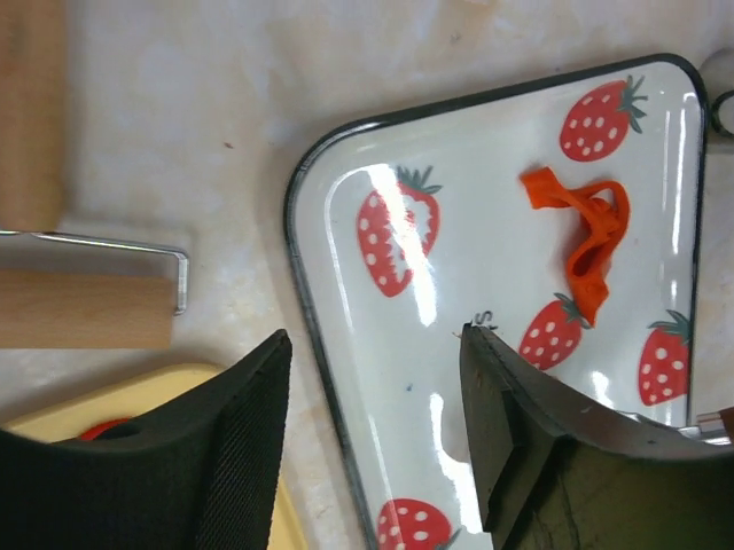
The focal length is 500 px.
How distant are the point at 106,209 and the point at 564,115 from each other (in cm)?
23.7

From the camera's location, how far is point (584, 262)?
0.299 m

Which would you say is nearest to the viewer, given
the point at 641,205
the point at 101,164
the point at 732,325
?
the point at 101,164

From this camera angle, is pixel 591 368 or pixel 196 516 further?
pixel 591 368

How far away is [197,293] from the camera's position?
23.4 centimetres

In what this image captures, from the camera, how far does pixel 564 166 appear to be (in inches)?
11.09

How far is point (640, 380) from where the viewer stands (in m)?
0.360

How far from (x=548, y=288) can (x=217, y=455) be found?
26.6 centimetres

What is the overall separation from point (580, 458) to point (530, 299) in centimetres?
24.8

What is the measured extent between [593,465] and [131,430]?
66 mm

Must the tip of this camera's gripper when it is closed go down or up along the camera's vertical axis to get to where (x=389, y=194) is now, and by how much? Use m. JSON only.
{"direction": "up", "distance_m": 0.060}

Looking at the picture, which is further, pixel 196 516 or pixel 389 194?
pixel 389 194

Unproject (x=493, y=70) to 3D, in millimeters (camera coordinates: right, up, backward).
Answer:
(65, 105, -252)

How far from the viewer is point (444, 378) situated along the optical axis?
29.5cm

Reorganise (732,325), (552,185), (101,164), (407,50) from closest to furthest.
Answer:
(101,164) < (407,50) < (552,185) < (732,325)

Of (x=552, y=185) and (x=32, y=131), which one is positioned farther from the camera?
(x=552, y=185)

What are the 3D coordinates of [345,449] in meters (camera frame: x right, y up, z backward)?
(-0.012, -0.099, -0.282)

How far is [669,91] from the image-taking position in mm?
294

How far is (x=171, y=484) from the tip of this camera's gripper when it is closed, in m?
0.095

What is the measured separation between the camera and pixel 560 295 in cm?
30.8

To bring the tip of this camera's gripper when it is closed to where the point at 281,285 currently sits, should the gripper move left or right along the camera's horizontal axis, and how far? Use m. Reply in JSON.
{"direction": "left", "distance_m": 0.047}

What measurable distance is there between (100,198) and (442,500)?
10.56 inches

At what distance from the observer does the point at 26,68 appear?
17.1cm

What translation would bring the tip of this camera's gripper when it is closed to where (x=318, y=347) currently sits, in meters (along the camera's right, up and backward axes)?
(-0.030, -0.019, -0.111)

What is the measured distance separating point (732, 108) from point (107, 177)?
355 millimetres

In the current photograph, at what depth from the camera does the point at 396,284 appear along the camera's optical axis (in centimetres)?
26.5

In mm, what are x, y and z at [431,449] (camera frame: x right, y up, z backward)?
(41, -109, -309)
